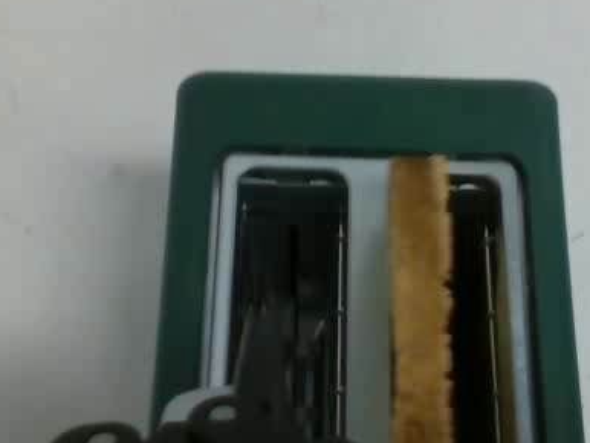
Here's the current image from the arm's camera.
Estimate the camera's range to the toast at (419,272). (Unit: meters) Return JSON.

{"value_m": 0.247}

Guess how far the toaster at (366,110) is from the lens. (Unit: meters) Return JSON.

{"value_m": 0.308}

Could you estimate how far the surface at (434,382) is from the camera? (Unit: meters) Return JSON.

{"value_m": 0.234}

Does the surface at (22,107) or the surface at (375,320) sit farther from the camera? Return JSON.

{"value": "surface at (22,107)"}

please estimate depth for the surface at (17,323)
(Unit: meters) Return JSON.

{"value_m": 0.449}

